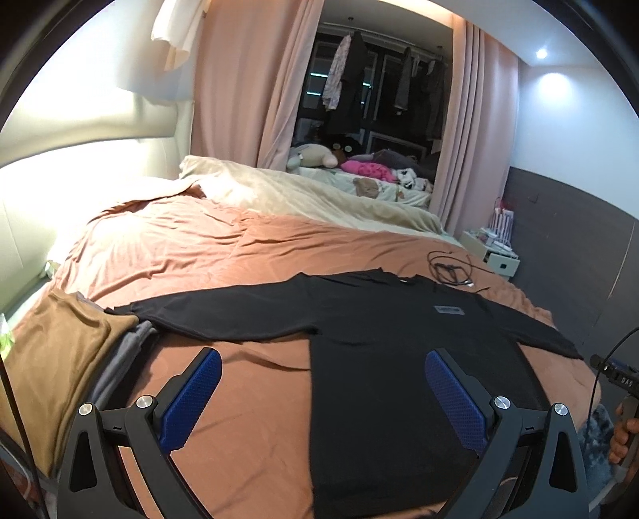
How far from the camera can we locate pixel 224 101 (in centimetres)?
120.4

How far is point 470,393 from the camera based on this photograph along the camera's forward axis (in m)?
0.07

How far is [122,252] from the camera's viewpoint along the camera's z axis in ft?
1.65

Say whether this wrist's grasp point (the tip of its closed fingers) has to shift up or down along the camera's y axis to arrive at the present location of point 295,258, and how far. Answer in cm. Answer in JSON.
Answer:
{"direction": "up", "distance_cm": 9.5}

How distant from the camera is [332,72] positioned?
4.729 feet

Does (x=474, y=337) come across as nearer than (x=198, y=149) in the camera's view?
Yes

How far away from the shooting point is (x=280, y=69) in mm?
1075

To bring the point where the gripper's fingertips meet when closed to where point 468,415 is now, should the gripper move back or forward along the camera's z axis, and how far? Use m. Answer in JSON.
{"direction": "back", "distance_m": 0.067}

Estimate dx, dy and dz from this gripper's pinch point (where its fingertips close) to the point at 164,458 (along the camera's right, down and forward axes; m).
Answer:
(-0.042, 0.014, -0.089)

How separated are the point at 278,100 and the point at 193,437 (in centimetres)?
161.5

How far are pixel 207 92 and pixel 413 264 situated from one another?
63.78 inches

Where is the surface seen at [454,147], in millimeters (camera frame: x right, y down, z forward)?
(984, -959, 1433)

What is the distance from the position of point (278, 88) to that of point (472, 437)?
165.5 cm

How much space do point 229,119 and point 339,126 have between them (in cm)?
90.6

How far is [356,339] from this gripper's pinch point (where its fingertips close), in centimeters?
36.2

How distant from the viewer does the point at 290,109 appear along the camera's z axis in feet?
4.13

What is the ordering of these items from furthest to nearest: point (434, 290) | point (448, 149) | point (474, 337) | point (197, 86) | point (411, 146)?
point (411, 146) → point (448, 149) → point (197, 86) → point (434, 290) → point (474, 337)

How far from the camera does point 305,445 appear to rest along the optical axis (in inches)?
10.72

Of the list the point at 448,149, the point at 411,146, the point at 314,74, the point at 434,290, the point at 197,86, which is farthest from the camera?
the point at 411,146

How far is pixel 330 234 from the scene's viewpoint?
94.2 cm

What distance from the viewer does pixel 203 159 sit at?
1.13 m

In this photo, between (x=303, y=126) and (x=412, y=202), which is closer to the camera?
(x=412, y=202)

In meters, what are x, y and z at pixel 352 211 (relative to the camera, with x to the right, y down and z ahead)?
(0.165, -0.342, 1.252)

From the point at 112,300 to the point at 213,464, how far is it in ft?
1.49

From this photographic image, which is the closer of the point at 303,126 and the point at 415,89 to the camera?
the point at 415,89

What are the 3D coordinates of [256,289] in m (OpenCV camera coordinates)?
(-0.158, 0.030, 0.589)

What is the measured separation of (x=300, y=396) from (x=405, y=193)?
1.74 metres
